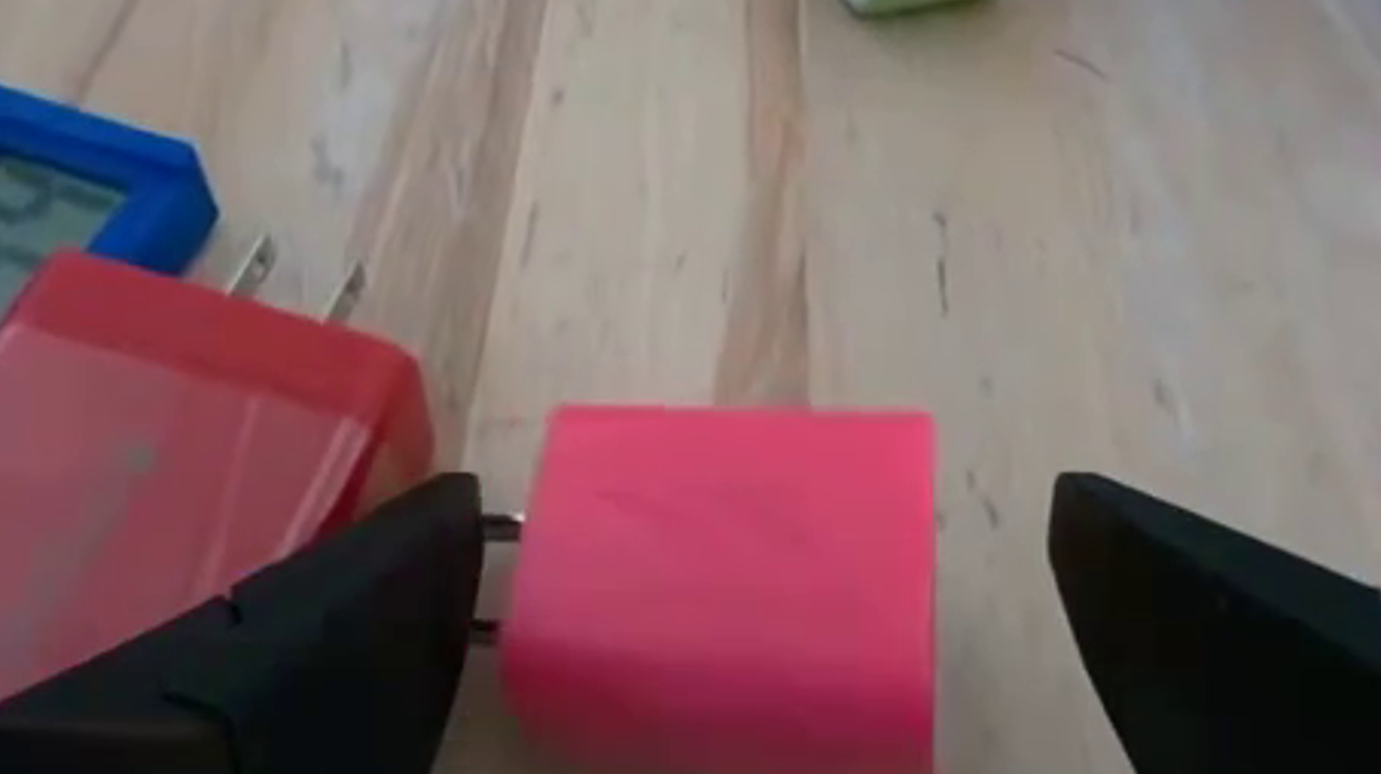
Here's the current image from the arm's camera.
How wide is the small red plastic block located at (720, 610) where the fingers would close on it (inches)? 1.5 inches
what is distance of the small red plastic block located at (720, 610) to the camera
Use inches. 3.5 inches
